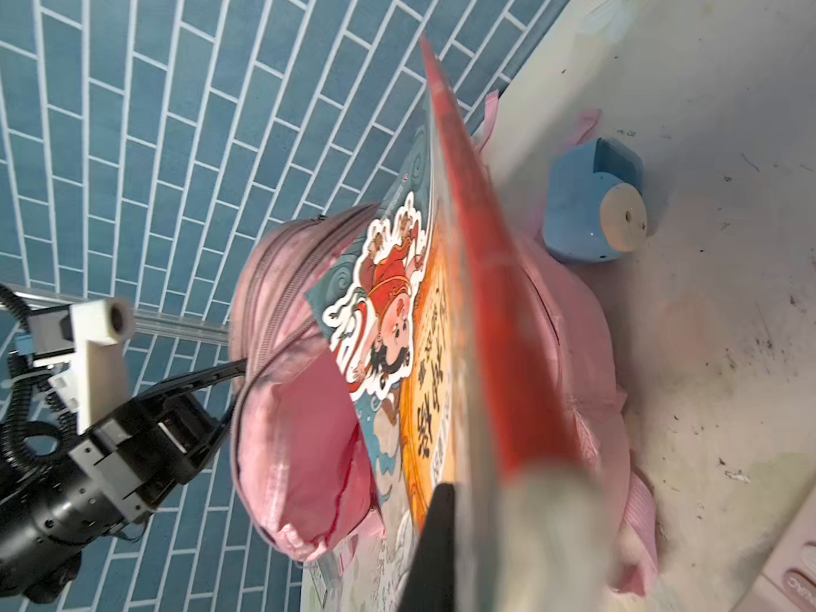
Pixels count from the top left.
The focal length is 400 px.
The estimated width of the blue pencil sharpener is 0.069 m.
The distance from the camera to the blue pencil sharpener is 0.281 m.
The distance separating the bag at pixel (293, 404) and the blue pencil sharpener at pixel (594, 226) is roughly 0.243 m.
